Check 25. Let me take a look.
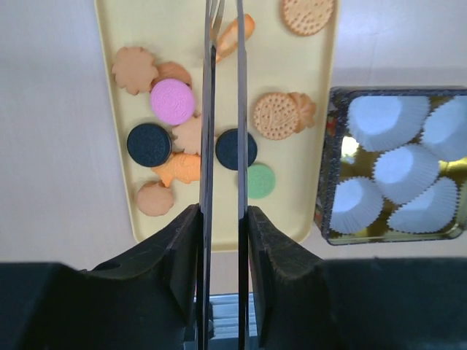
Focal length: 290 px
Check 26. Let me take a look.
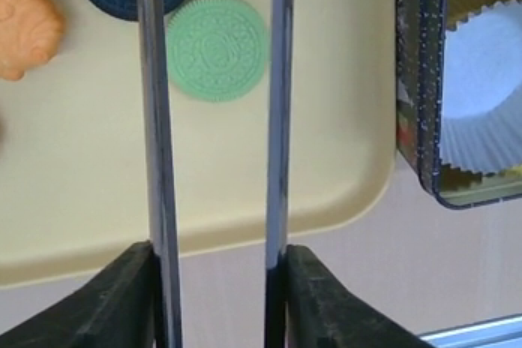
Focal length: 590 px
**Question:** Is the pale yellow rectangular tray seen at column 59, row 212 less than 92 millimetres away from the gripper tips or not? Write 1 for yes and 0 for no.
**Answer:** 0

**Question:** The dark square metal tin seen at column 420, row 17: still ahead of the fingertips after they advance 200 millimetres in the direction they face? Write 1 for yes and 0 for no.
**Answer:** 0

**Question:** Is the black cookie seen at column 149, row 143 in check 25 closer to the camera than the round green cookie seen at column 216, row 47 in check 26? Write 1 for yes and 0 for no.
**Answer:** 0

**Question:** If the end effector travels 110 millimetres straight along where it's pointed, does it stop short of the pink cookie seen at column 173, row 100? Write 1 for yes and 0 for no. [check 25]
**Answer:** 1

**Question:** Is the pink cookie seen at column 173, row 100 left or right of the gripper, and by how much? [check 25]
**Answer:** Left by 54 millimetres.

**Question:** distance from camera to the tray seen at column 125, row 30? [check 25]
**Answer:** Approx. 264 millimetres.

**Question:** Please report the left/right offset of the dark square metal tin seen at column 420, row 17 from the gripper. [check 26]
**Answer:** Right by 68 millimetres.

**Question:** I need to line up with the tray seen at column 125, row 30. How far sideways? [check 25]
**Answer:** Left by 97 millimetres.

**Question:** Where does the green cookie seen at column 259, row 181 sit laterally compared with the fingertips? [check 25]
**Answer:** Right by 34 millimetres.

